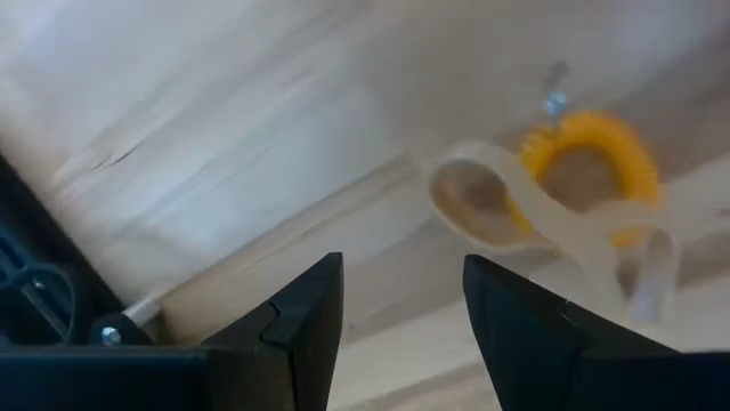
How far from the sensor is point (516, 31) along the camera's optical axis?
0.406 feet

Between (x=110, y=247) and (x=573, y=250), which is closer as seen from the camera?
(x=573, y=250)

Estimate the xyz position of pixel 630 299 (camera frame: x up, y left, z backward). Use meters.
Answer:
(-0.037, -0.105, -0.146)

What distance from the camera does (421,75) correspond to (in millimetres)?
134

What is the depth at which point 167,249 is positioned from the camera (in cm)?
18.2

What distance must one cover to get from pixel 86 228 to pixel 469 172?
190 mm

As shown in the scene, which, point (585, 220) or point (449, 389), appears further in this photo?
point (449, 389)

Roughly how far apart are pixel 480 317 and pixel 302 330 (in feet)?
0.158

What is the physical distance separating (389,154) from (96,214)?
15.1 cm

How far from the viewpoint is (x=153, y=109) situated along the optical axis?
0.159m

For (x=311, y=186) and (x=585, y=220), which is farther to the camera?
(x=311, y=186)

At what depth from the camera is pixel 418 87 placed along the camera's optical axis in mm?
136

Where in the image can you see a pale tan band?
(512,211)

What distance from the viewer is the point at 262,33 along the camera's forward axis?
0.459 feet

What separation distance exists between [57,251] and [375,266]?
164 millimetres

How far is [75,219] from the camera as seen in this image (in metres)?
0.187

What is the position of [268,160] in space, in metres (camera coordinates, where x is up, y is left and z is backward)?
(0.020, 0.042, -0.156)

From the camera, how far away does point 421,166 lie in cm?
14.5
